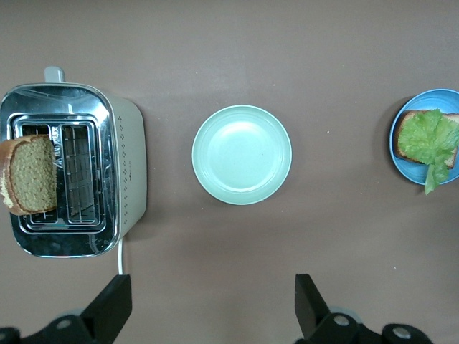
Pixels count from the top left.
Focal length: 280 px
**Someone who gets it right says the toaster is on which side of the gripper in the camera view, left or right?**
Left

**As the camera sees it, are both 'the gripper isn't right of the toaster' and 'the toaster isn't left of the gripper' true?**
No

